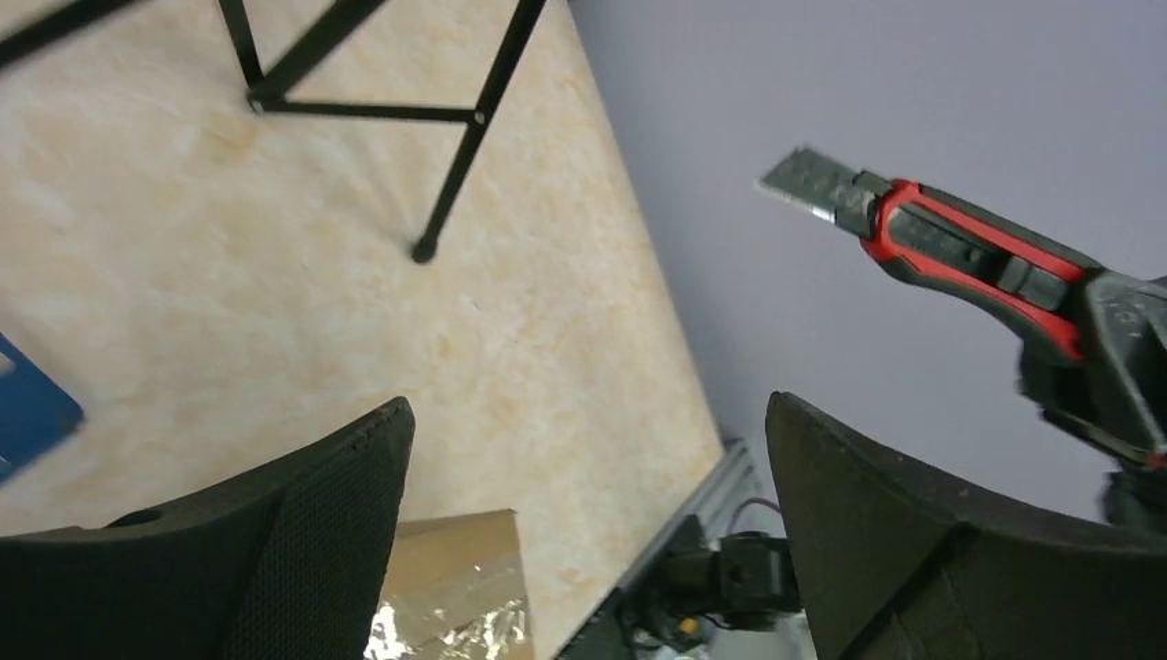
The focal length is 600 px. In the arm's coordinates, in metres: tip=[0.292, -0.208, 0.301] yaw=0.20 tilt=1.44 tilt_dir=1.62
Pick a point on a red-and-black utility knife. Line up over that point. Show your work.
Red-and-black utility knife: at (1083, 312)
Going straight down, the gripper lands at: (171, 531)
Gap right in the picture ~ 0.157 m
Gap up in the picture ~ 0.058 m
Picture right, in the arm's axes = (cos(yaw), sin(yaw)) = (cos(0.20), sin(0.20)) = (0.980, 0.199)
Picture up, in the arm's axes = (-sin(yaw), cos(yaw)) = (-0.199, 0.980)
Move = gap right * picture right + gap up * picture up = 0.157 * (0.980, 0.199) + 0.058 * (-0.199, 0.980) = (0.142, 0.088) m
Target = tip + move = (0.292, -0.208) + (0.142, 0.088) = (0.434, -0.120) m
Length of the move = sqrt(0.142**2 + 0.088**2) = 0.167 m
Lined up already (within 0.02 m)? 0.167 >= 0.02, so no
